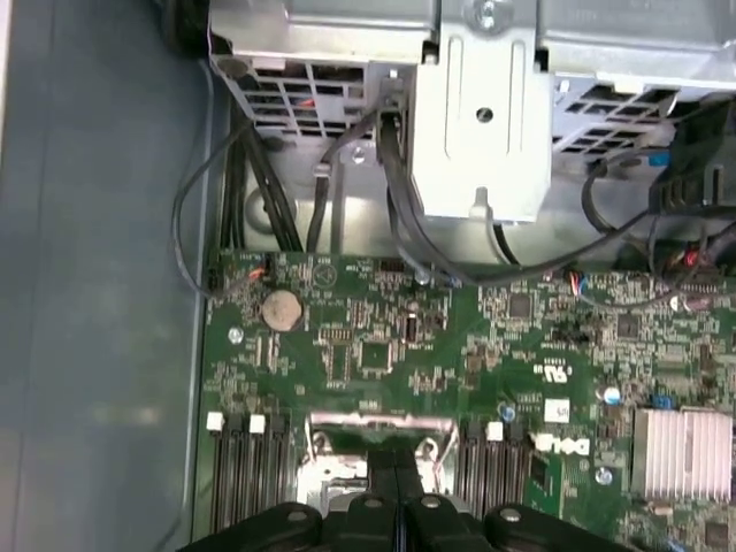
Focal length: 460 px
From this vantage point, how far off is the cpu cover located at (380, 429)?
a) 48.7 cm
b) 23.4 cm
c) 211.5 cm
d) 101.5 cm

b)

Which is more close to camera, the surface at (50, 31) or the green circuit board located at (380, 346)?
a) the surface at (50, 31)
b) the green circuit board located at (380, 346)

a)

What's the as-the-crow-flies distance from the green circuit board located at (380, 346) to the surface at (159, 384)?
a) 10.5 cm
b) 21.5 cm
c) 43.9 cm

a)

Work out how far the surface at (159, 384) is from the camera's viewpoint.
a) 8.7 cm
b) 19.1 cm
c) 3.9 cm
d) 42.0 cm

b)

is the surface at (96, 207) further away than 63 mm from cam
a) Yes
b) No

a)

